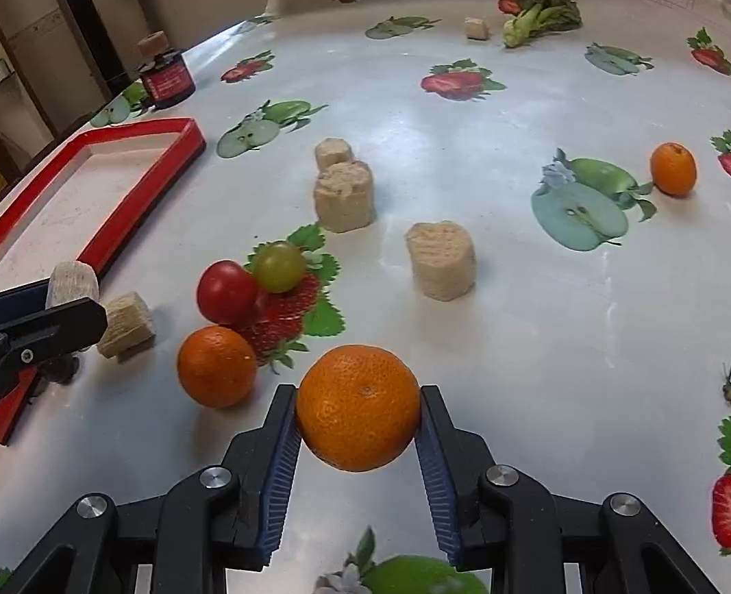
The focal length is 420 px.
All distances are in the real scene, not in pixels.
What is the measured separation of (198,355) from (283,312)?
0.187ft

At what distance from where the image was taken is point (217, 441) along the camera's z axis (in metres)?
0.176

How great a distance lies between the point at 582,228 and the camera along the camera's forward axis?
21.4 centimetres

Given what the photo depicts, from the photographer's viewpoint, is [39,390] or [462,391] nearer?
[462,391]

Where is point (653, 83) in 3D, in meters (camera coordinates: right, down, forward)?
(0.284, -0.207, 0.303)

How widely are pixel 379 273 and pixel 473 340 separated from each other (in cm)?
6.2

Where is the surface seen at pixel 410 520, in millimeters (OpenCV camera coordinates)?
(17, 85, 145)

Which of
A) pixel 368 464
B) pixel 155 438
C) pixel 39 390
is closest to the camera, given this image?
pixel 368 464

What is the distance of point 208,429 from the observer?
0.593ft

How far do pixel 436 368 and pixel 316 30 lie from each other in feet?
1.675

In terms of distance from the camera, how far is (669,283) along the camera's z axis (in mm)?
182

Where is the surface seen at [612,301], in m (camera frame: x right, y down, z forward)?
(0.123, 0.003, 0.184)

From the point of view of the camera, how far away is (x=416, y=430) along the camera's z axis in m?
0.110

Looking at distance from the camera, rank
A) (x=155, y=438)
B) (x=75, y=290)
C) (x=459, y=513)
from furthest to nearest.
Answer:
(x=155, y=438)
(x=75, y=290)
(x=459, y=513)

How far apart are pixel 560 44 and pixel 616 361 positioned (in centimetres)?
37.9

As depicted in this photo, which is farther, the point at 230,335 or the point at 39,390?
the point at 39,390

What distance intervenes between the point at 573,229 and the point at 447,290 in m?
0.088

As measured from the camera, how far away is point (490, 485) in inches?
2.87

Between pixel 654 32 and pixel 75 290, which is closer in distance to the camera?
pixel 75 290

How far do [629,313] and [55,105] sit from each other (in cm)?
241.4

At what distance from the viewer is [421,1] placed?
1.584ft

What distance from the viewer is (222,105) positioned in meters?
0.390

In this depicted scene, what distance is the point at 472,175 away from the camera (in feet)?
0.828
